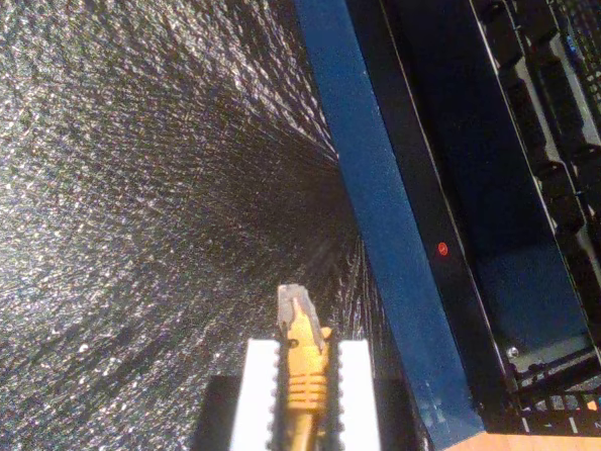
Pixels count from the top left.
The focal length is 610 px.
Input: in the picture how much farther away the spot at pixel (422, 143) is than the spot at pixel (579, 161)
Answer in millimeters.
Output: Around 138 mm
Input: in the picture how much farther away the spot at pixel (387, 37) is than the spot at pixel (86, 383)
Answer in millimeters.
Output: Around 178 mm
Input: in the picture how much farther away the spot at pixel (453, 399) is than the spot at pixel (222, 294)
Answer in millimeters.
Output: Around 105 mm
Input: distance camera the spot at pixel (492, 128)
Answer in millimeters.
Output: Around 433 mm
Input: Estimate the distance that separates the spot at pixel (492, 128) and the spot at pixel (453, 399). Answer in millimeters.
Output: Around 217 mm
